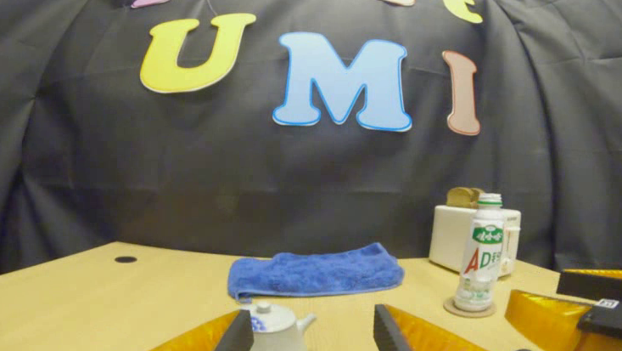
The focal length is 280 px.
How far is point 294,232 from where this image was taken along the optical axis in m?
0.678

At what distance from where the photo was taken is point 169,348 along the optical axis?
0.263ft

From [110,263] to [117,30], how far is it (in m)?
0.859

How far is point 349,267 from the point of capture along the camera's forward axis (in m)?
0.522

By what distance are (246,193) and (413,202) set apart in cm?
43.8

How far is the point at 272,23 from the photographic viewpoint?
0.691 metres

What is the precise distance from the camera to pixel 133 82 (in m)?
0.638

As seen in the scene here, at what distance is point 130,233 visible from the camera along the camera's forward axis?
660 mm

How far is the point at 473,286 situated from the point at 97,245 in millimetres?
986

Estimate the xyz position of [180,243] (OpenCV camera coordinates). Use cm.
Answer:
(-35.9, 20.5, 66.8)

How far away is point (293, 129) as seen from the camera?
67.6 centimetres

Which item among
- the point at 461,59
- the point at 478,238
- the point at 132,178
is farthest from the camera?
the point at 461,59

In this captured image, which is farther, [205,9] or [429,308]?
[205,9]

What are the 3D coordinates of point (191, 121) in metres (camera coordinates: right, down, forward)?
(-0.312, -0.166, 0.658)

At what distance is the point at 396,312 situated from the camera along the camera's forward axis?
0.121 meters

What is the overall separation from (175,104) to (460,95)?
2.729 ft

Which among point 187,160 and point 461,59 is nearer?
point 187,160

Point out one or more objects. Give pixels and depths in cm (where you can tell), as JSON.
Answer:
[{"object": "table", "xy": [86, 300]}, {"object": "teapot", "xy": [273, 342], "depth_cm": 20.4}]
